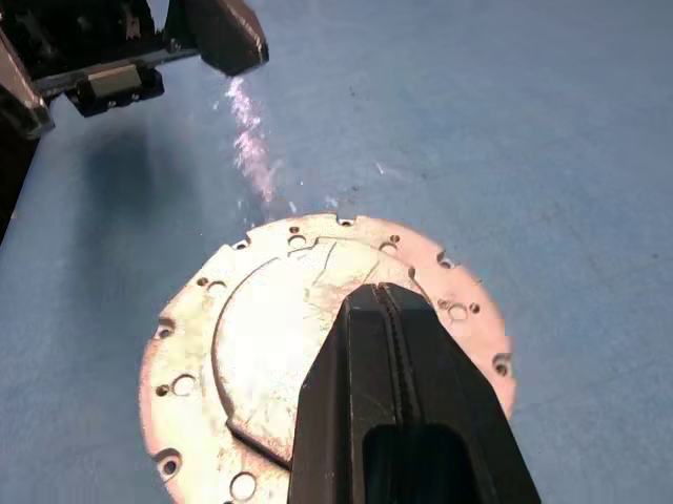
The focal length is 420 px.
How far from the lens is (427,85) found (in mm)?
285

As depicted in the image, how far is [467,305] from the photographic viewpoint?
11.9cm

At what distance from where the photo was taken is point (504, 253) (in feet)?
0.601

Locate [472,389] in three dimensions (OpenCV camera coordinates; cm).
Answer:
(2.3, 2.2, 6.8)

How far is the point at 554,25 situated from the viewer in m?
0.330

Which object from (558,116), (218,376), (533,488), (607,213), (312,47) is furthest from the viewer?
(312,47)

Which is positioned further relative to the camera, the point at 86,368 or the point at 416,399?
the point at 86,368

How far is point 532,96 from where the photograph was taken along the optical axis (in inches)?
10.38

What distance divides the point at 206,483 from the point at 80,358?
112mm

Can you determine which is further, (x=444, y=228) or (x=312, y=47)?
(x=312, y=47)

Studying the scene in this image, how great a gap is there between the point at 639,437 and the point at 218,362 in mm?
132

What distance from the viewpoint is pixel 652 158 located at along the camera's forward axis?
0.215 meters

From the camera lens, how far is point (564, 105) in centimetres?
25.4

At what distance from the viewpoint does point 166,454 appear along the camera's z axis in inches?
3.54

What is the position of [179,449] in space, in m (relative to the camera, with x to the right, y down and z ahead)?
(-0.033, 0.043, 0.090)

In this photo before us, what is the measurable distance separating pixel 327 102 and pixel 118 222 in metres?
0.153

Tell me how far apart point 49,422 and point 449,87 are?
284 mm

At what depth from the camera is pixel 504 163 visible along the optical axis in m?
0.223

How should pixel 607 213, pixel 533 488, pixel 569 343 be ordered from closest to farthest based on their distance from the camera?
pixel 533 488 < pixel 569 343 < pixel 607 213

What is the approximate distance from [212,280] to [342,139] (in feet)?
0.521

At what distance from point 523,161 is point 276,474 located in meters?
0.203

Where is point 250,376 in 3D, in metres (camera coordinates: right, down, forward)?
(-0.019, 0.029, 0.098)

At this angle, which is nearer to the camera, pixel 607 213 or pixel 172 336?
pixel 172 336
